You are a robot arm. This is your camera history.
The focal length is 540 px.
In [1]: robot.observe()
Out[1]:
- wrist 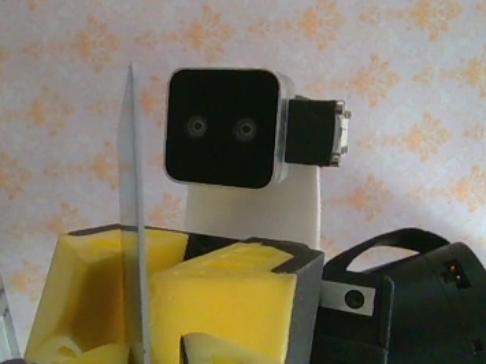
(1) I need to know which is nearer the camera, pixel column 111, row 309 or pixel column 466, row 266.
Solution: pixel column 111, row 309
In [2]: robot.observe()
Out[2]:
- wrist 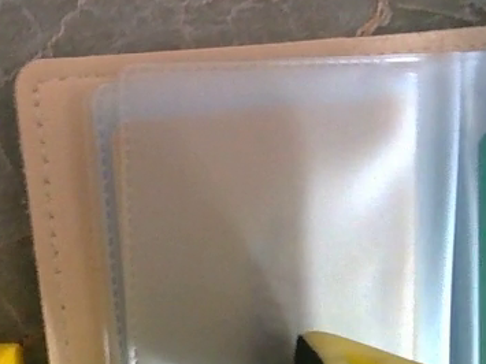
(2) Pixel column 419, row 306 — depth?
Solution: 108 mm
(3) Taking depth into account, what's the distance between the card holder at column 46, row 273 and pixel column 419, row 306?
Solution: 69 mm
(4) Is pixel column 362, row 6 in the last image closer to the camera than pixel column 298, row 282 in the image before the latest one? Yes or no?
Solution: yes
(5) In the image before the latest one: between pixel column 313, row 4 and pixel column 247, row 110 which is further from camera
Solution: pixel column 313, row 4
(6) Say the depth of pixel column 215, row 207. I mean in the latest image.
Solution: 91 mm
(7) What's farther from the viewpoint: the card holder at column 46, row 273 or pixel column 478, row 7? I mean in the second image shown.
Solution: pixel column 478, row 7
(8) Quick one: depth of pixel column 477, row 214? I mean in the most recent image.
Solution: 107 mm
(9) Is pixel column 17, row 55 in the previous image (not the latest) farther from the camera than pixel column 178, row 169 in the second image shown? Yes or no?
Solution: yes
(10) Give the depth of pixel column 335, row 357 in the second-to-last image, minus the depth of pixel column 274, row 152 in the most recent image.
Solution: 82 mm
